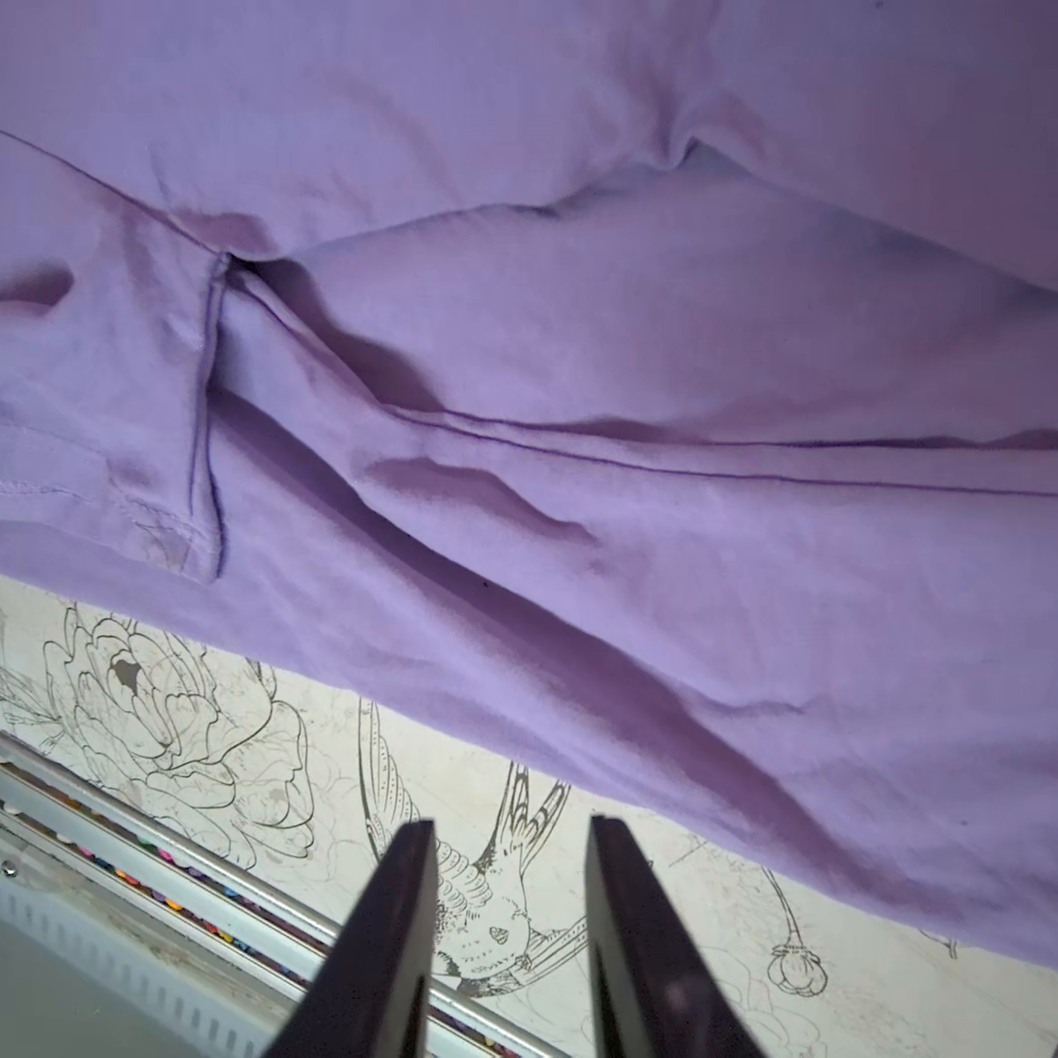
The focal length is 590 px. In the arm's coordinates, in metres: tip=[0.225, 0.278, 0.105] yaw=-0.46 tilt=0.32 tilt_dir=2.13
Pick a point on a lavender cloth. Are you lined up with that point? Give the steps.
Lavender cloth: at (762, 406)
Where the gripper would land: (596, 604)
Offset right in the picture ≈ 0.040 m
Offset up in the picture ≈ 0.058 m
Picture right, in the arm's axes = (cos(yaw), sin(yaw)) = (cos(-0.46), sin(-0.46)) = (0.896, -0.444)
Picture up, in the arm's axes = (-sin(yaw), cos(yaw)) = (0.444, 0.896)
Move = offset right × picture right + offset up × picture up = 0.040 × (0.896, -0.444) + 0.058 × (0.444, 0.896) = (0.062, 0.034) m
Goal = tip + move = (0.225, 0.278) + (0.062, 0.034) = (0.287, 0.312) m
Distance to move = √(0.062² + 0.034²) = 0.071 m
Lined up (within 0.02 m)? 0.071 ≥ 0.02, so no
